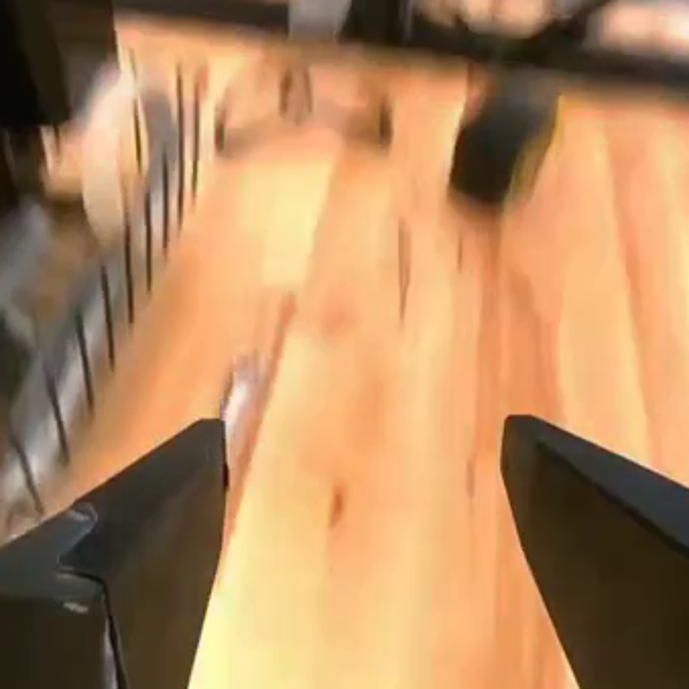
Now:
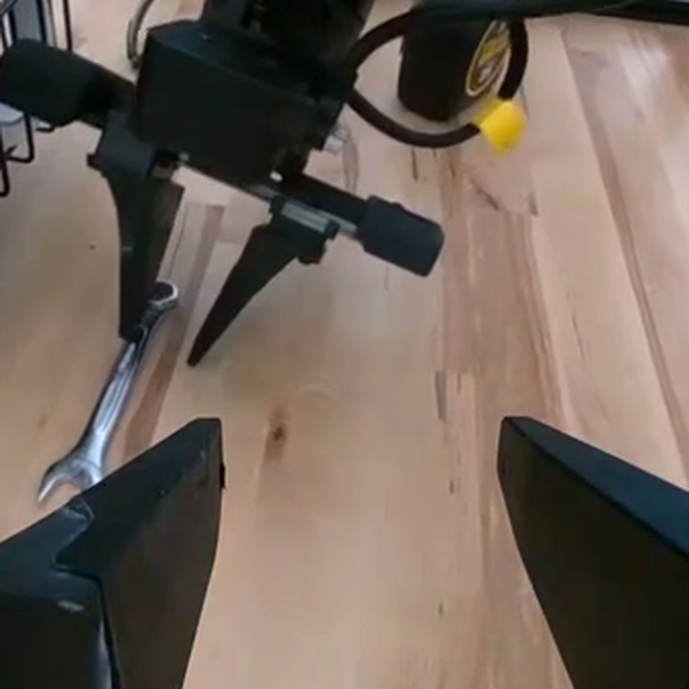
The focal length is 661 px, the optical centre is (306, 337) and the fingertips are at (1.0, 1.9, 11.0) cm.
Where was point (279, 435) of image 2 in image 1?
[340, 507]
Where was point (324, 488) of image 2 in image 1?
[374, 552]
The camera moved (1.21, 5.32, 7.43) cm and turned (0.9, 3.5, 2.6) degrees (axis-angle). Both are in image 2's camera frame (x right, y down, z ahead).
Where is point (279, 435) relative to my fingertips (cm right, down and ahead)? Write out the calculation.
Match in image 1: (340, 507)
Lens distortion: small
Corrected for the turn = (340, 507) rotated by (-0.9, -3.5, -2.6) degrees = (308, 517)
Shift in y = 517 − 435 = 82 px
Pixels from centre = 517 − 337 = 180 px
Depth = (focal length × move down − pixels from centre × move ahead) / shift = (661 × 5.32 − 180 × 7.43) / 82 = (3516.52 − 1337.4) / 82 = 2179.12 / 82 = 26.6 cm
Right of the camera = (x − centre x) × depth / focal length = (279 − 306) × 26.6 / 661 = -1.1 cm
Down from the camera = (y − centre y) × depth / focal length = (435 − 337) × 26.6 / 661 = 3.9 cm
From the fingertips = (right, down, depth) − fingertips = (-1.1, 3.9, 26.6) − (1.0, 1.9, 11.0) = (-2.1, 2.0, 15.6) cm
If I closed now, would that point be between the fingertips? no
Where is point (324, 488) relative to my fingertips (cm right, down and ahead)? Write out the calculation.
Match in image 1: (374, 552)
Lens distortion: small
Corrected for the turn = (374, 552) rotated by (-0.9, -3.5, -2.6) degrees = (344, 560)
Shift in y = 560 − 488 = 72 px
Pixels from centre = 560 − 337 = 223 px
Depth = (focal length × move down − pixels from centre × move ahead) / shift = (661 × 5.32 − 223 × 7.43) / 72 = (3516.52 − 1656.89) / 72 = 1859.63 / 72 = 25.8 cm
Right of the camera = (x − centre x) × depth / focal length = (324 − 306) × 25.8 / 661 = 0.7 cm
Down from the camera = (y − centre y) × depth / focal length = (488 − 337) × 25.8 / 661 = 5.9 cm
From the fingertips = (right, down, depth) − fingertips = (0.7, 5.9, 25.8) − (1.0, 1.9, 11.0) = (-0.3, 4.0, 14.8) cm
If I closed now, would that point be between the fingertips? no
